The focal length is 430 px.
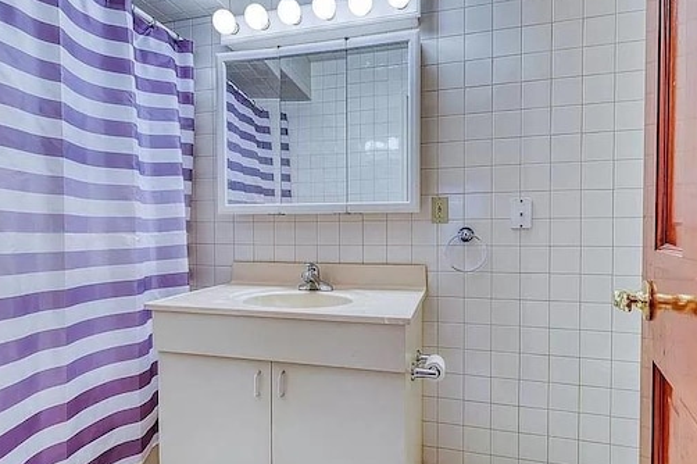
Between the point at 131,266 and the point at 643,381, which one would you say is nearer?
the point at 643,381

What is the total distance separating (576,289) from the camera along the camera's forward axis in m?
1.53

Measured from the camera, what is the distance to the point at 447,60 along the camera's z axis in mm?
1650

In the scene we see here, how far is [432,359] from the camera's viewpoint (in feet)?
4.44

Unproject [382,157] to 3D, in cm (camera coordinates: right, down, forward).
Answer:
(14, -29, 169)

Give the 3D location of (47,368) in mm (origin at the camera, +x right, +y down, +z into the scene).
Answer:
(-865, 396, 1275)

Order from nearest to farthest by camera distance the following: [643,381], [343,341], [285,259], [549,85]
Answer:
1. [643,381]
2. [343,341]
3. [549,85]
4. [285,259]

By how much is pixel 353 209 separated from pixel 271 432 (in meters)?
0.84

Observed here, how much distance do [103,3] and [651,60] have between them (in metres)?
1.62

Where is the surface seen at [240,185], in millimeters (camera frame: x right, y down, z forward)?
(-455, -197, 1869)

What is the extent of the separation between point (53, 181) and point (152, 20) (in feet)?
2.66

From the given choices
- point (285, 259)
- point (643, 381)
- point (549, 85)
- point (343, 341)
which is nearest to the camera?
point (643, 381)

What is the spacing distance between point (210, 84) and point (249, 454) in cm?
151

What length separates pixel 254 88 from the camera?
1854 mm

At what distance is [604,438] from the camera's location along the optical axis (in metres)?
1.51

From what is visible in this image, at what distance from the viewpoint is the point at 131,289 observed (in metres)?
1.56

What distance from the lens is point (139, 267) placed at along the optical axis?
159 centimetres

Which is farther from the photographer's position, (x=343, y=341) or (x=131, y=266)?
(x=131, y=266)

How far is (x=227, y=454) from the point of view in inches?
55.2

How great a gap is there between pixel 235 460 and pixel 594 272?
4.53 feet

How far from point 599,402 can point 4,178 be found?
1975 millimetres

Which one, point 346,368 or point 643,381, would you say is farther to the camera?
point 346,368

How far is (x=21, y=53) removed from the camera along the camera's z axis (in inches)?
47.3
